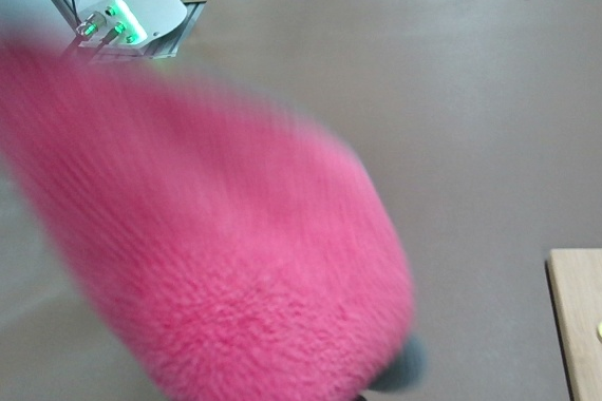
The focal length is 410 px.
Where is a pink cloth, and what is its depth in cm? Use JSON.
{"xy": [222, 230], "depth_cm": 11.2}
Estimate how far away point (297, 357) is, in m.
0.100
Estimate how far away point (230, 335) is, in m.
0.098
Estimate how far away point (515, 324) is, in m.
0.393
